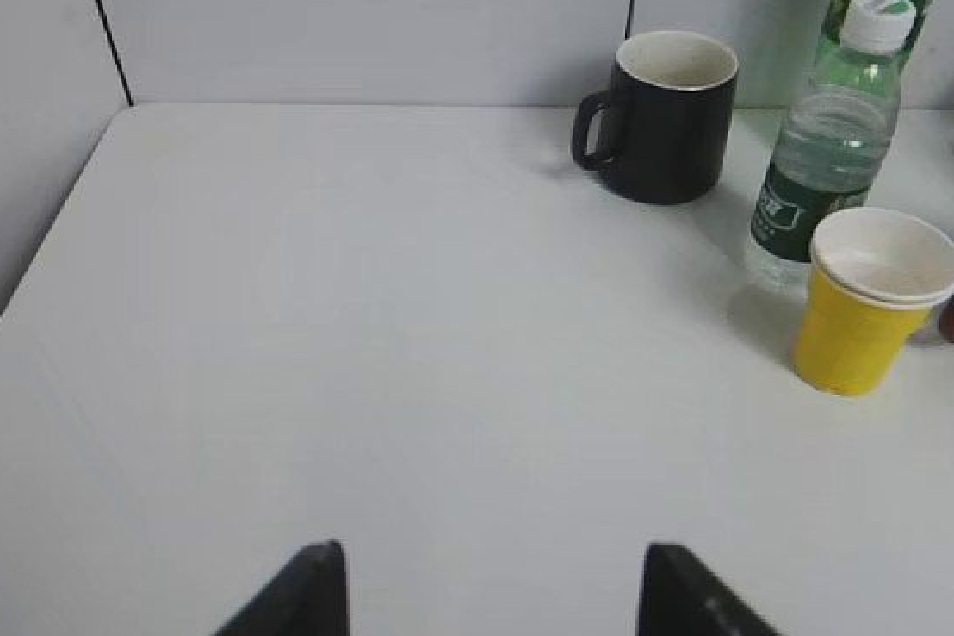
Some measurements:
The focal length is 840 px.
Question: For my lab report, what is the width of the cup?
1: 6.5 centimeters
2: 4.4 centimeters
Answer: 1

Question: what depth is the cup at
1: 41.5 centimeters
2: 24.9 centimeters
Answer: 1

